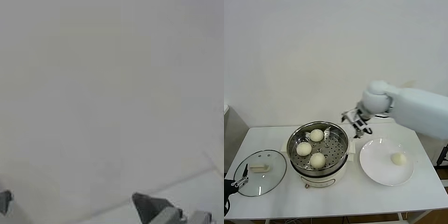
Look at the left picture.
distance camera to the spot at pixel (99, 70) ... 68.2 centimeters
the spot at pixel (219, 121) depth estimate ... 72.2 centimeters
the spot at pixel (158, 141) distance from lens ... 72.2 centimeters
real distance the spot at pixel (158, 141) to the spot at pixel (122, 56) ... 20.5 centimeters
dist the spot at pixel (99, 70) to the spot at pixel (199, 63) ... 21.0 centimeters
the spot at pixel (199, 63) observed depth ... 69.4 centimeters
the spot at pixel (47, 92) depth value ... 68.4 centimeters
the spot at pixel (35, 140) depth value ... 70.2 centimeters
